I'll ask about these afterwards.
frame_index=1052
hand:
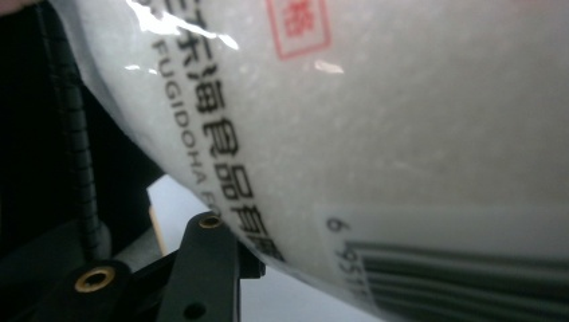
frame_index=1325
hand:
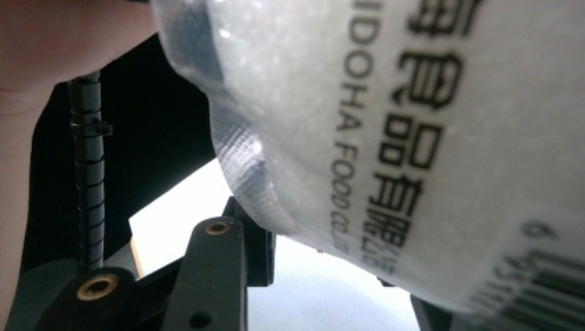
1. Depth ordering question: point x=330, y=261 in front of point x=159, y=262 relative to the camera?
yes
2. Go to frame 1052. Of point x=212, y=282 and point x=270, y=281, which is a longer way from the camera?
point x=270, y=281
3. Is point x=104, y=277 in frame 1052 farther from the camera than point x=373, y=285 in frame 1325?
no
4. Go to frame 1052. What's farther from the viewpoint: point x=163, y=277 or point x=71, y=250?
point x=71, y=250
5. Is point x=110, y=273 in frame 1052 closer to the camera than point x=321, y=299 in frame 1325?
yes
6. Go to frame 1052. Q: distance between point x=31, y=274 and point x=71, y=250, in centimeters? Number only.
2.8
